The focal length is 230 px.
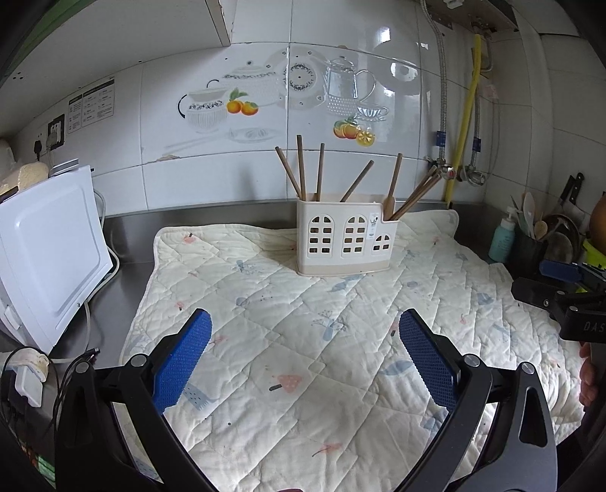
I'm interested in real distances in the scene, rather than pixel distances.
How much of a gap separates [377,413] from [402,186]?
20.12 inches

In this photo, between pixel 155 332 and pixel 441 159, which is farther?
pixel 441 159

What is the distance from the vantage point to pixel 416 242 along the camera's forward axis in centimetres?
56.4

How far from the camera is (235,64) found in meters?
0.355

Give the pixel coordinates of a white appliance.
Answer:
(45, 257)

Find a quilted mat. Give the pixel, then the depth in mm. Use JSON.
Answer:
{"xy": [303, 340], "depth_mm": 290}

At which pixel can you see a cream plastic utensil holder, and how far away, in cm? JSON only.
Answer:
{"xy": [347, 238], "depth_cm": 41.1}

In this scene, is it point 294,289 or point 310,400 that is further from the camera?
point 294,289

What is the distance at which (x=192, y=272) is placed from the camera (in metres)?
0.426

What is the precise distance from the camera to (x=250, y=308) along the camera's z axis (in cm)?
34.5

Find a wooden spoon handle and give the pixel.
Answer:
(393, 186)

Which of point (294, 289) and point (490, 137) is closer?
point (294, 289)

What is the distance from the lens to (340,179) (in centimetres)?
51.0

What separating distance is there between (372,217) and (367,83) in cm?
31.4

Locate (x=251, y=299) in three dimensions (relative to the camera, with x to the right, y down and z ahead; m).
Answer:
(-0.088, 0.088, 0.365)

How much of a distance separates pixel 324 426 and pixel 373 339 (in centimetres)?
14.5

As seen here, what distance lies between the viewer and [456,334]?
0.283m

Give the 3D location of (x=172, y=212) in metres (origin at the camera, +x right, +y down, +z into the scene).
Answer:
(-0.289, -0.072, 0.449)

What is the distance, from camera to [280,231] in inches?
18.77

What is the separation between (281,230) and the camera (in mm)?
476

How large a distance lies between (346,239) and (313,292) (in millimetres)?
110
